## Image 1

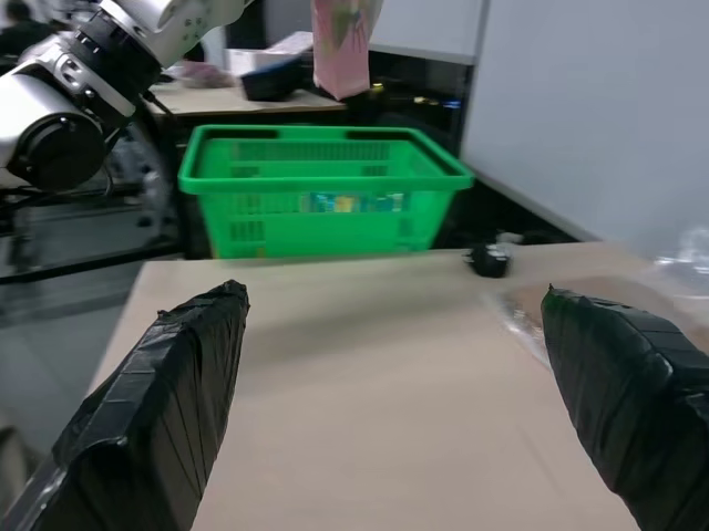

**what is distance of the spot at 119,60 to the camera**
~30.4 centimeters.

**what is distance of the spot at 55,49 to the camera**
~29.3 centimeters.

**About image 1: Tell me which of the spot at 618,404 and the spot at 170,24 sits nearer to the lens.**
The spot at 618,404.

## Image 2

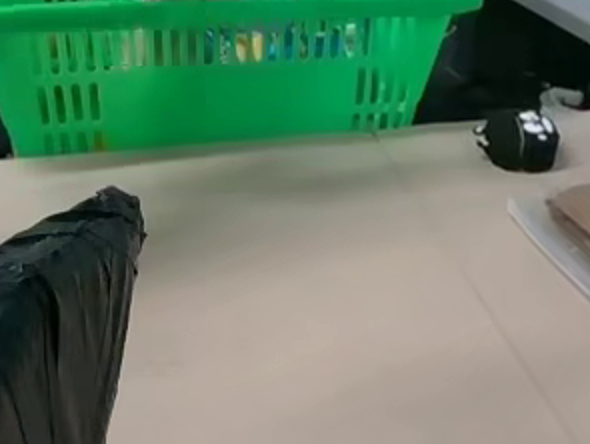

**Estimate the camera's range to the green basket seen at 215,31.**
~58.4 centimeters.

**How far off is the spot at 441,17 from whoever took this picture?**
~61.7 centimeters.

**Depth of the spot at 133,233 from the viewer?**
~10.1 centimeters.

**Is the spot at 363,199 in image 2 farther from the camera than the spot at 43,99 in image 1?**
Yes.

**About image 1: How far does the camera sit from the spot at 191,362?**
~6.9 centimeters.

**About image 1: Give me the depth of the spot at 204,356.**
~7.4 centimeters.

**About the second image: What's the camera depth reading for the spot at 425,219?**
~55.1 centimeters.

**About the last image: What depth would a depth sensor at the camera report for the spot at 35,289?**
~7.4 centimeters.

